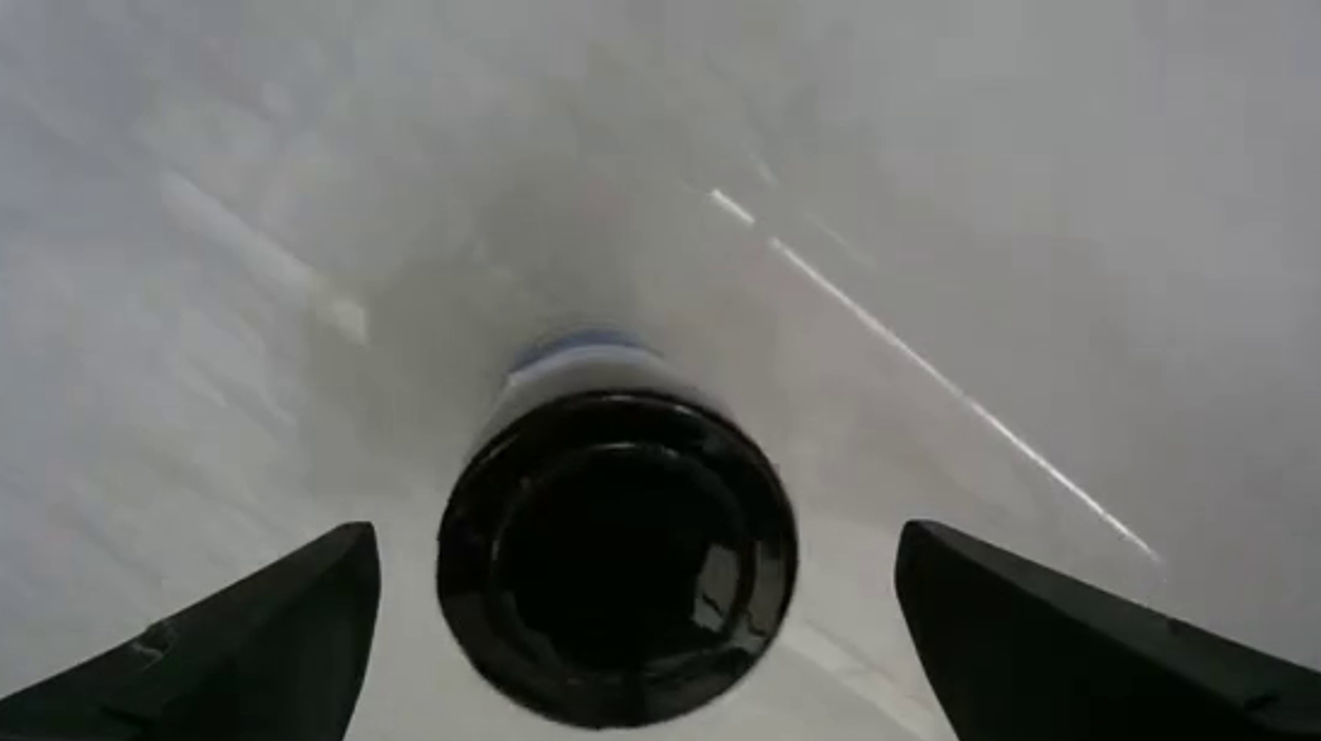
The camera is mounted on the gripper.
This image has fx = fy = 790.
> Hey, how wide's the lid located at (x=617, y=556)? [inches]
1.7 inches
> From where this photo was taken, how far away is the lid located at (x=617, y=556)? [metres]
0.094 metres
